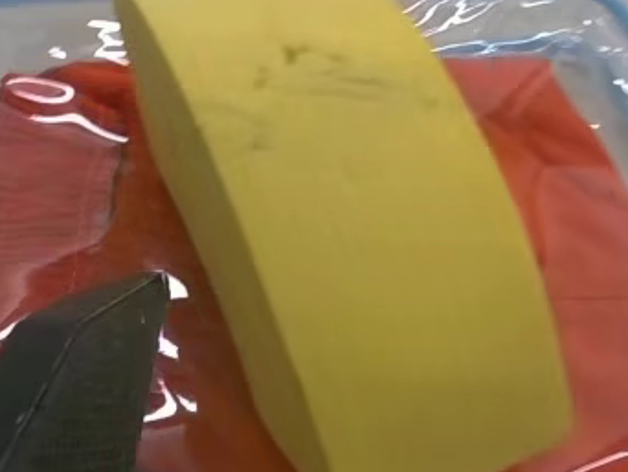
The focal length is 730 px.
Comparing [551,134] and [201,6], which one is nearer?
[201,6]

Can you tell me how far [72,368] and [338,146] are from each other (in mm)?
53

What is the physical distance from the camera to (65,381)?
0.069m

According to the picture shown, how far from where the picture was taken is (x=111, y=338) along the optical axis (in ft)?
0.265

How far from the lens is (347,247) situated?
103mm

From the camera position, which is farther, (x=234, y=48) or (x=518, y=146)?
(x=518, y=146)

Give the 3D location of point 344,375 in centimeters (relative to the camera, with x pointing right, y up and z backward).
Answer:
(0.4, -1.9, -9.9)

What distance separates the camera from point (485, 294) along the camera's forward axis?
4.11 inches

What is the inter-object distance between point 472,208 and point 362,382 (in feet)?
0.101

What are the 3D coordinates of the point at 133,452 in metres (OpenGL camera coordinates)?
(-0.021, -0.025, -0.086)

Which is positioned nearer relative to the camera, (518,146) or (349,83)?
(349,83)

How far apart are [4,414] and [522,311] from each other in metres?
0.071

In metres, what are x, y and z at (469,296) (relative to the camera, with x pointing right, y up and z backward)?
(0.023, -0.009, -0.104)

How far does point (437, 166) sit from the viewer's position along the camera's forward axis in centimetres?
10.9

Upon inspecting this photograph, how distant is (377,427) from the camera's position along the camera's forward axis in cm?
9.9

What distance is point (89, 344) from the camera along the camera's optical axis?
0.247ft

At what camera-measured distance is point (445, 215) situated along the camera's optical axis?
0.349ft

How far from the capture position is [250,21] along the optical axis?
0.391ft

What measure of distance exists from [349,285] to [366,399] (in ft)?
0.052

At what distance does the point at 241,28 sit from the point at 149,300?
5.0cm
